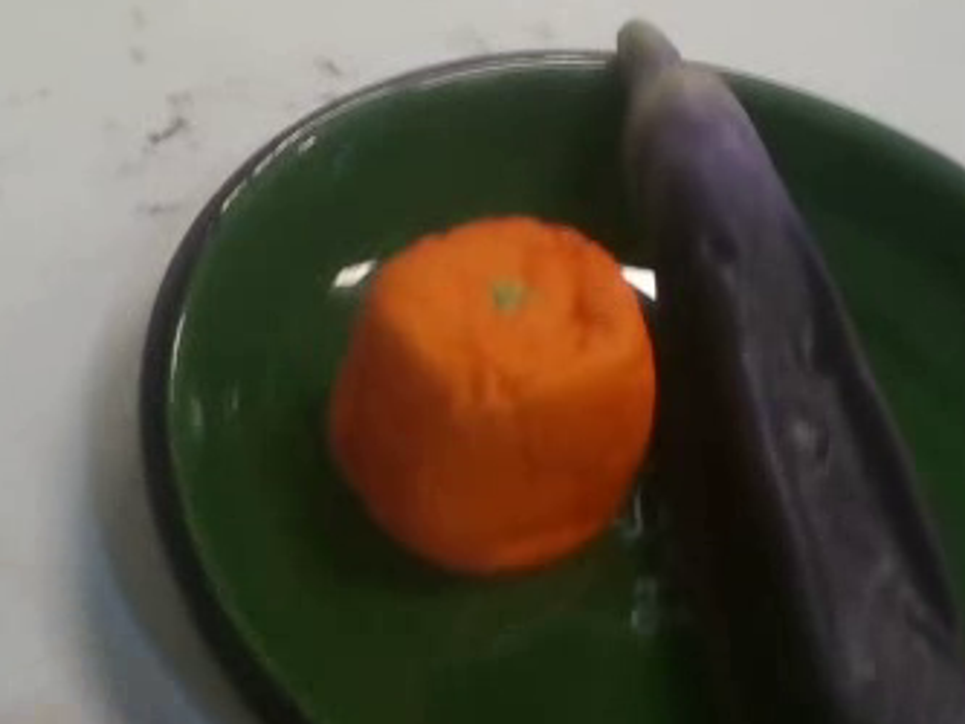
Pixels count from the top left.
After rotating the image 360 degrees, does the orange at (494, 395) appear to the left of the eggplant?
Yes
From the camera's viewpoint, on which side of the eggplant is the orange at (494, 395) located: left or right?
Left
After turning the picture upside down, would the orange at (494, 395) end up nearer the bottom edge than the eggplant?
Yes
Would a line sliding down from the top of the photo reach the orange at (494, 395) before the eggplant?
Yes
